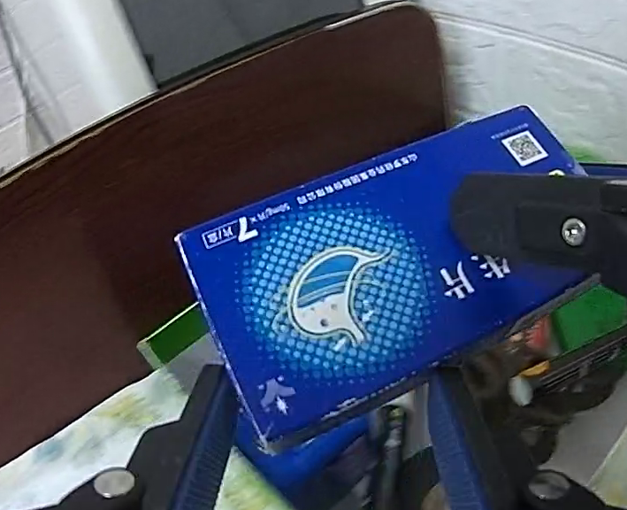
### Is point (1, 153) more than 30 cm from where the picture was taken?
Yep

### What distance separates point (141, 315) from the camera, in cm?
About 30.1 cm

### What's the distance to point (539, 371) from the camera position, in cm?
About 23.3 cm

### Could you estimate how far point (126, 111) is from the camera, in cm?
About 24.8 cm

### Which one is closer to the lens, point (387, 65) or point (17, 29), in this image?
Point (387, 65)

